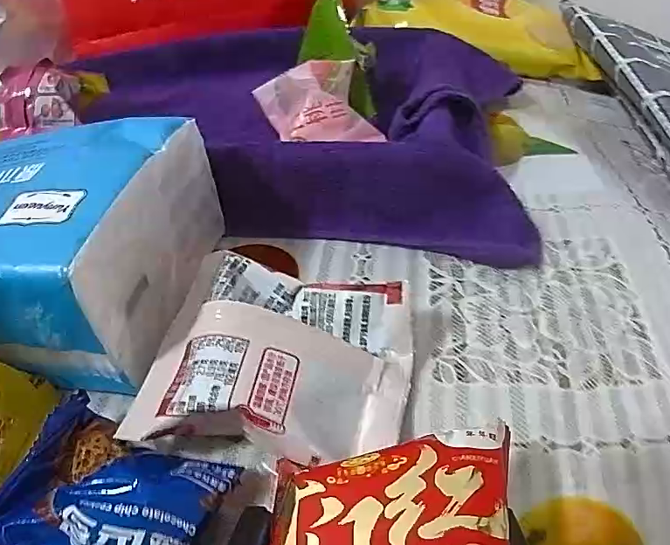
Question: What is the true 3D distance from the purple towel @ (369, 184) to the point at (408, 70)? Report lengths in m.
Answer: 0.166 meters

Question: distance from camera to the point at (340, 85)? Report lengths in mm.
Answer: 254 millimeters

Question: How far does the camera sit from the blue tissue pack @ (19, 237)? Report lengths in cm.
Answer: 12.8 centimeters

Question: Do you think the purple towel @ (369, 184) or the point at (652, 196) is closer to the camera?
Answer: the purple towel @ (369, 184)

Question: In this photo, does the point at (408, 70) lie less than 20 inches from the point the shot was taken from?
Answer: yes

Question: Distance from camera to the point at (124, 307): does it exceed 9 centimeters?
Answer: yes

